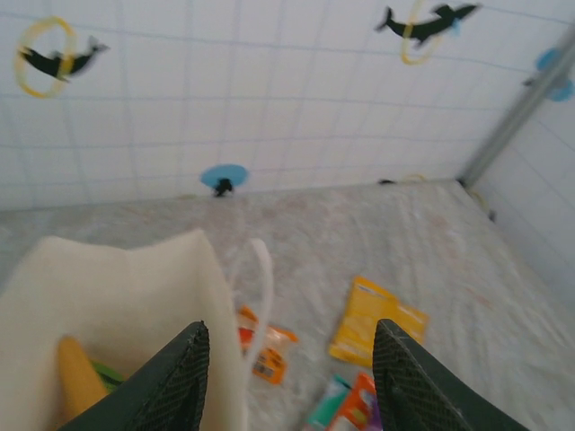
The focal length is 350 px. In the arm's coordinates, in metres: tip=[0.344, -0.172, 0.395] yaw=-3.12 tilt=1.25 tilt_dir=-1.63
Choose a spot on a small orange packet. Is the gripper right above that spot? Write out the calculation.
Small orange packet: pixel (270, 365)
Where the gripper would land: below the image
Gap right in the image ≈ 0.062 m
Gap up in the image ≈ 0.134 m
Image right, in the arm's axes = (cos(yaw), sin(yaw)) = (cos(-3.12), sin(-3.12)) = (-1.000, -0.022)
Image up, in the arm's axes = (-sin(yaw), cos(yaw)) = (0.022, -1.000)
Move = gap right × image right + gap up × image up = 0.062 × (-1.000, -0.022) + 0.134 × (0.022, -1.000) = (-0.059, -0.135) m
Target = tip + move = (0.344, -0.172) + (-0.059, -0.135) = (0.285, -0.307) m
Length of the move = √((-0.059)² + (-0.135)²) = 0.147 m
Lined up (within 0.02 m)? 0.147 ≥ 0.02, so no
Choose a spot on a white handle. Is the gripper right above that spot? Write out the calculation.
White handle: pixel (252, 355)
Where the gripper would land: below the image
Gap right in the image ≈ 0.038 m
Gap up in the image ≈ 0.145 m
Image right, in the arm's axes = (cos(yaw), sin(yaw)) = (cos(-3.12), sin(-3.12)) = (-1.000, -0.022)
Image up, in the arm's axes = (-sin(yaw), cos(yaw)) = (0.022, -1.000)
Move = gap right × image right + gap up × image up = 0.038 × (-1.000, -0.022) + 0.145 × (0.022, -1.000) = (-0.035, -0.146) m
Target = tip + move = (0.344, -0.172) + (-0.035, -0.146) = (0.309, -0.318) m
Length of the move = √((-0.035)² + (-0.146)²) = 0.150 m
Lined up (within 0.02 m)? 0.150 ≥ 0.02, so no
